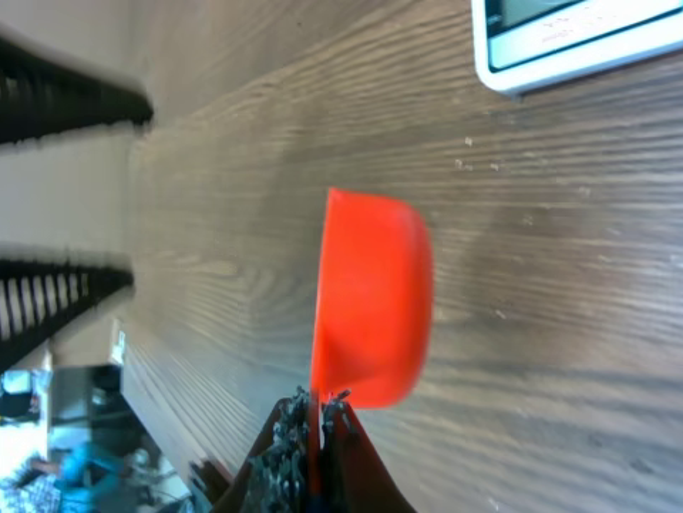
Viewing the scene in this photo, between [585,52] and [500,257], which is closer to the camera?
[585,52]

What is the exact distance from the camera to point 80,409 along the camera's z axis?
2.913 metres

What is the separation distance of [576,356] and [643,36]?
0.368 ft

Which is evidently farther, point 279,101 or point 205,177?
point 205,177

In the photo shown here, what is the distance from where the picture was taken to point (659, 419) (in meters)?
0.157

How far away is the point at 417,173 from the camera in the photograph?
0.798ft

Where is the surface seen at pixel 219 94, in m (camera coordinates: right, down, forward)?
(-0.121, -0.160, 0.453)

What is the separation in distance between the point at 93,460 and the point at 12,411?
1746mm

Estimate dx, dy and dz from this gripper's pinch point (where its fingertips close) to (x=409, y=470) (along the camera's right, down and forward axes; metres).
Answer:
(0.040, 0.080, 0.152)

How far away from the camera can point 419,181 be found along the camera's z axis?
24.3 centimetres

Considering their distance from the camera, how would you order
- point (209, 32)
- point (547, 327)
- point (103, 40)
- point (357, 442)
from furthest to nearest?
point (103, 40) → point (209, 32) → point (547, 327) → point (357, 442)

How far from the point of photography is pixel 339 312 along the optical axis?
0.110 meters

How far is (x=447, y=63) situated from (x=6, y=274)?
226 mm

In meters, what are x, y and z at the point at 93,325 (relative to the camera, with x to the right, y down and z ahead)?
(-0.420, 0.117, 0.764)

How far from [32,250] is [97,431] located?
102.64 inches

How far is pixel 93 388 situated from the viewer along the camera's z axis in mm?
3045

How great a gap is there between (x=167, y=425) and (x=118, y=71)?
562mm

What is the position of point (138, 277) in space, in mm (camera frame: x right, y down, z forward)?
(-310, 32, 695)

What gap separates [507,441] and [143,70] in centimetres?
72.5

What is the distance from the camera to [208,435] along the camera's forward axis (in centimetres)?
46.9

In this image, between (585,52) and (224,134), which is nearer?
(585,52)

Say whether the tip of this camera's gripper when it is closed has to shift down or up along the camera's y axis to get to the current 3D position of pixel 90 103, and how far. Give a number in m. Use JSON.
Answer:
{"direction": "up", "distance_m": 0.081}

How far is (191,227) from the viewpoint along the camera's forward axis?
0.511 metres

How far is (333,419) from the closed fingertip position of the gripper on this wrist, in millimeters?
15

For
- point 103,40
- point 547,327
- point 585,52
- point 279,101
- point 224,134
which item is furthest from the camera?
point 103,40

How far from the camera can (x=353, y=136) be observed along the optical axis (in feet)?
0.937

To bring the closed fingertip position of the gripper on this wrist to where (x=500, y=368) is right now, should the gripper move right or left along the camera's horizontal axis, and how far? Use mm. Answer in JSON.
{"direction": "right", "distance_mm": 73}
